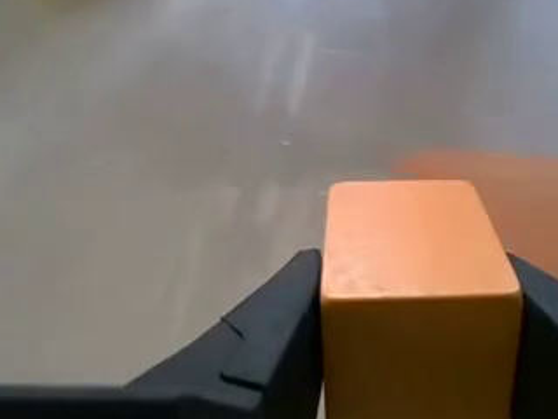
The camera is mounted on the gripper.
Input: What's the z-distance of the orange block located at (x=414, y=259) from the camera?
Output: Estimated at 8.8 cm.
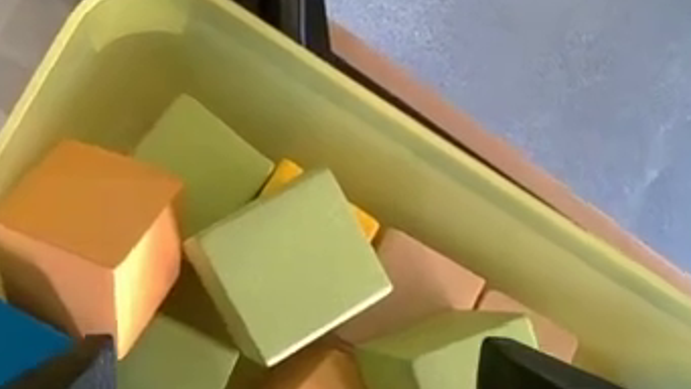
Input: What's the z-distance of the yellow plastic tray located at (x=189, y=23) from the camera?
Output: Estimated at 13.3 cm.
